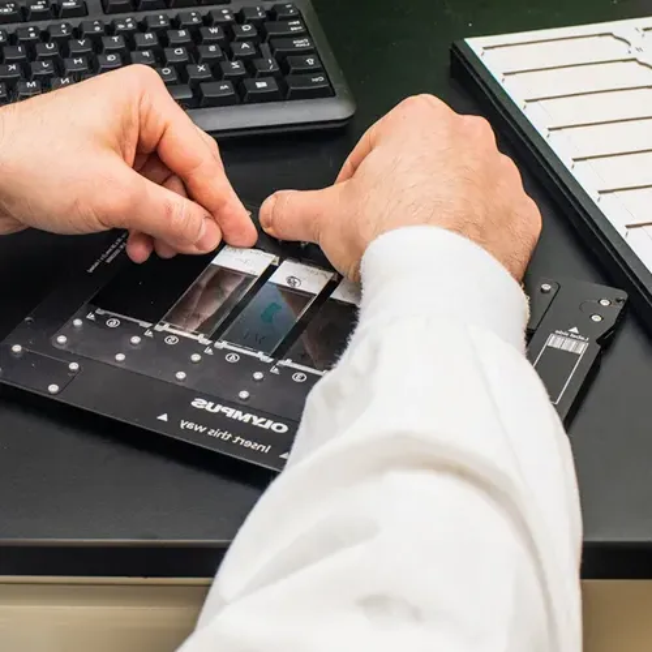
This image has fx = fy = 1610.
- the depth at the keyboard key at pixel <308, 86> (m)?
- It's about 0.944 metres away.
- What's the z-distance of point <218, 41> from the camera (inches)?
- About 38.2 inches.
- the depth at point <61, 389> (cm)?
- Depth: 76.9 centimetres.
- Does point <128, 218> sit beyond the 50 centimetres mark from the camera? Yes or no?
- Yes
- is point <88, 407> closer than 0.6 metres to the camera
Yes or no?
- No
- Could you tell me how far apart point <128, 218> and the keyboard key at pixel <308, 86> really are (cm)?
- About 17.1 centimetres.
